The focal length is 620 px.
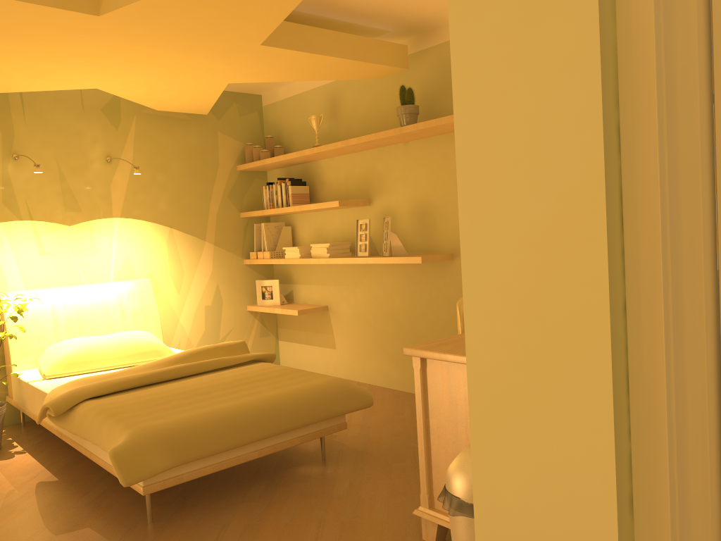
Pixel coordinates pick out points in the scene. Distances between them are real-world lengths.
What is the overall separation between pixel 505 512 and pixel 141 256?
4008 millimetres

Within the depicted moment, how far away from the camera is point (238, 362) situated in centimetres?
356

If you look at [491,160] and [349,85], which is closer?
[491,160]

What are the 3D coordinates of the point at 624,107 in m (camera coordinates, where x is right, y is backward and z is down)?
(0.48, -1.14, -0.30)

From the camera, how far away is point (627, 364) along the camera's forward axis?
3.88 ft

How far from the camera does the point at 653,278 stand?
3.71 feet

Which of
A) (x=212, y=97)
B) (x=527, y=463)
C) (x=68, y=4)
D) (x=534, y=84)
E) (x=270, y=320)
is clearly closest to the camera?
(x=534, y=84)

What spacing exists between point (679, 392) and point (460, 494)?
2.36 ft

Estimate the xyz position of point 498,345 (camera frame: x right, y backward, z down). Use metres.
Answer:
(0.29, -1.33, 0.16)

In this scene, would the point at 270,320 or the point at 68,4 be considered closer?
the point at 68,4

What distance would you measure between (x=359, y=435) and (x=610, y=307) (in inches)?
102

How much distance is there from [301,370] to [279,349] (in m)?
2.31

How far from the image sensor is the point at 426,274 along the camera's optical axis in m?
4.19

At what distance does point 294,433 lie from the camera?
9.55 ft

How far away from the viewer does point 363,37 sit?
371 cm

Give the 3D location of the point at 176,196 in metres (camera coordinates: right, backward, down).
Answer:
(-1.46, -4.96, -0.58)

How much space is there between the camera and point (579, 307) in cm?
118

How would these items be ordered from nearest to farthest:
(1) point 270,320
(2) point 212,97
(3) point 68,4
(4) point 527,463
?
1. (4) point 527,463
2. (3) point 68,4
3. (2) point 212,97
4. (1) point 270,320

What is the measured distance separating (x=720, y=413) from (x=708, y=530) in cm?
22

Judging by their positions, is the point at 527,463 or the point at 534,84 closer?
the point at 534,84

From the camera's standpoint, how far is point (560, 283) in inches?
47.5

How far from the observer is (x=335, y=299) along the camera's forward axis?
195 inches

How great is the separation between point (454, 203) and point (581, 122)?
2.82m
